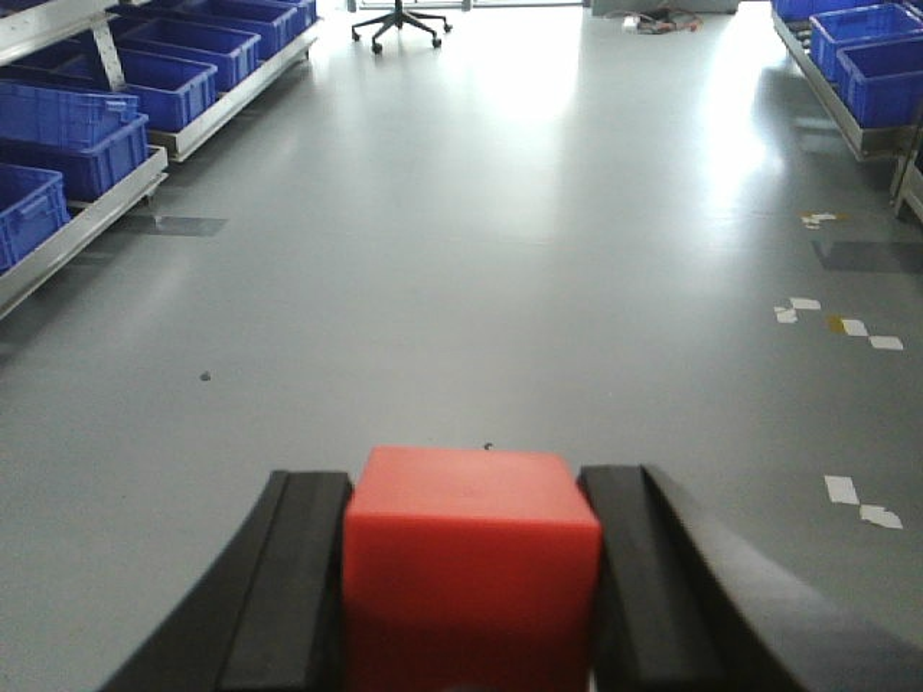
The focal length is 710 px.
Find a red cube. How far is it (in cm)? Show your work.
Pixel: (472, 547)
Edges: (343, 569), (597, 569)
Apparent size = 597 - 343 = 254 px
Real size ≈ 3.3 cm
Depth = focal length · real size / apparent size = 710 · 3.3 / 254 = 9.2 cm
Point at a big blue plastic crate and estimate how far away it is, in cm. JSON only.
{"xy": [33, 208], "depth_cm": 185.3}
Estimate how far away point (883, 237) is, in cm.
212.3
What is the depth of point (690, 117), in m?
3.022
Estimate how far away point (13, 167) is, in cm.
194.9
